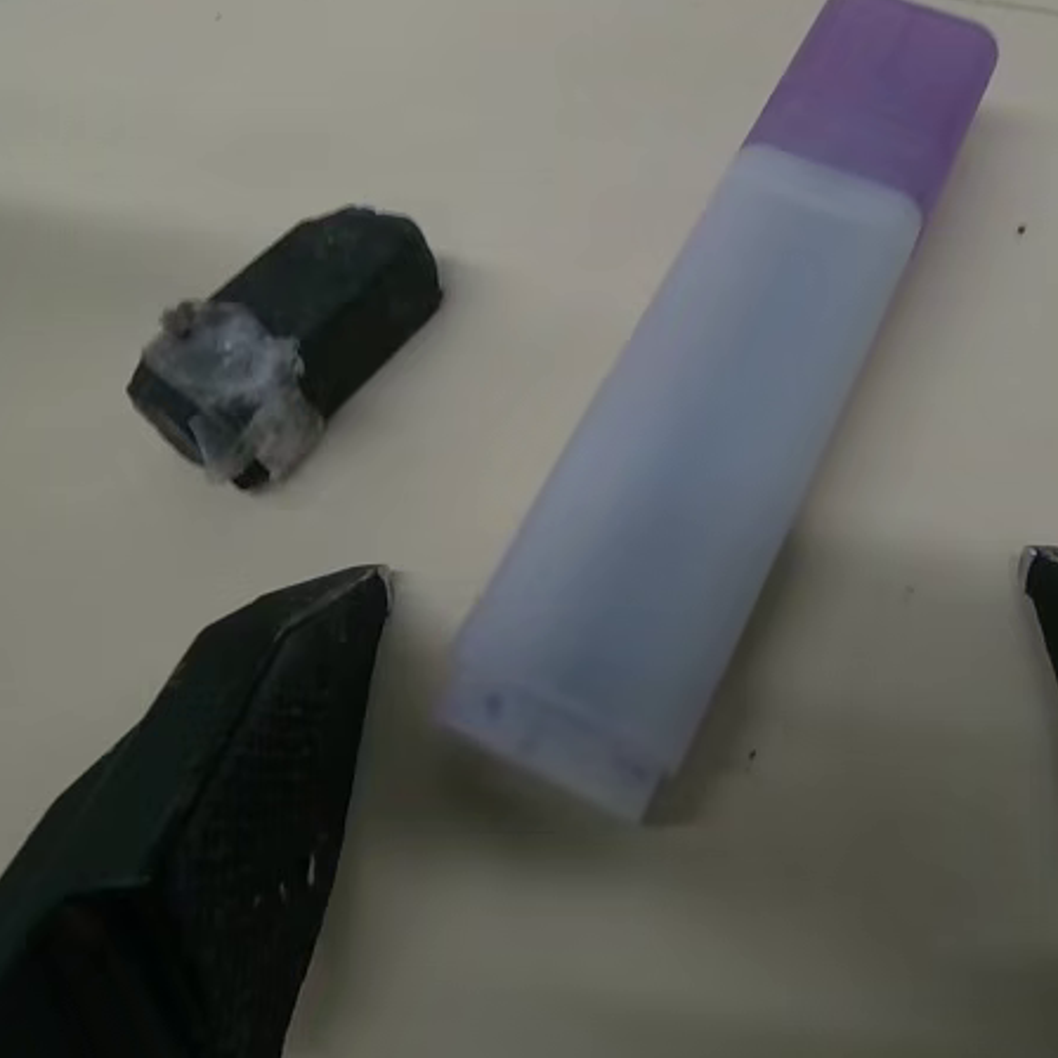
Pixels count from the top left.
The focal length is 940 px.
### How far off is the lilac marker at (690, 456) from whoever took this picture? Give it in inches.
4 in

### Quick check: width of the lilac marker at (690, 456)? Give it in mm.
25 mm

